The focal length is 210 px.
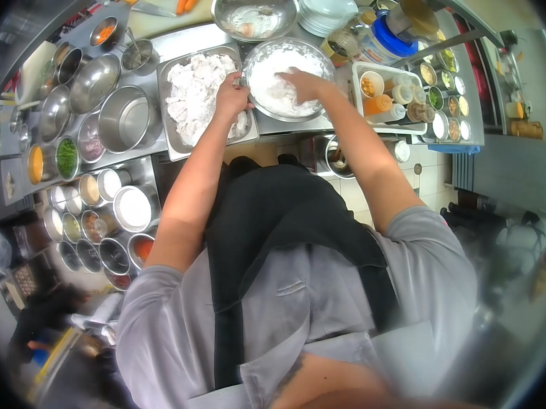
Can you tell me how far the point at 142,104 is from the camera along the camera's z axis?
0.549m

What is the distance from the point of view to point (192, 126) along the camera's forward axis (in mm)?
553

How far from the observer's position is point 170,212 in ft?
1.206

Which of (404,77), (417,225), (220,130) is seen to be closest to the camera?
(417,225)

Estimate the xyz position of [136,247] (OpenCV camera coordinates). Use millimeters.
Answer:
(-489, 159, 627)

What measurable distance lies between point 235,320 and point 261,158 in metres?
1.260

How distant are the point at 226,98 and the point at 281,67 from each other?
24.5cm

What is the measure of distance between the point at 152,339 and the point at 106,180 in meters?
0.673

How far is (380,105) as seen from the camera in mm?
498

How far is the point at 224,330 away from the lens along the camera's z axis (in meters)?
0.171

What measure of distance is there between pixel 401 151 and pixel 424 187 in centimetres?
71.1

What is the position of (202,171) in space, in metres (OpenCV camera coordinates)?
(-0.143, -0.065, 0.402)

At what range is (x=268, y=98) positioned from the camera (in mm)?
552

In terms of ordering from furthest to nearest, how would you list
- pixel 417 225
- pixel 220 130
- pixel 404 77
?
1. pixel 404 77
2. pixel 220 130
3. pixel 417 225

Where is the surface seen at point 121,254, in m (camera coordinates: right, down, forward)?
(-0.636, 0.216, 0.695)

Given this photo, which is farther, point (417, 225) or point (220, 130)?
point (220, 130)

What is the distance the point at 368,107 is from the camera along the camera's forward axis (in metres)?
0.544

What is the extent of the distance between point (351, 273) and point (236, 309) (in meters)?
0.124

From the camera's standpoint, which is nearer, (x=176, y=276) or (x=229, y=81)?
(x=176, y=276)

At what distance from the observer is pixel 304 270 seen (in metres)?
0.228

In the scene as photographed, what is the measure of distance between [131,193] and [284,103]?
21.94 inches

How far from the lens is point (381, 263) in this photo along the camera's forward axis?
0.650 feet
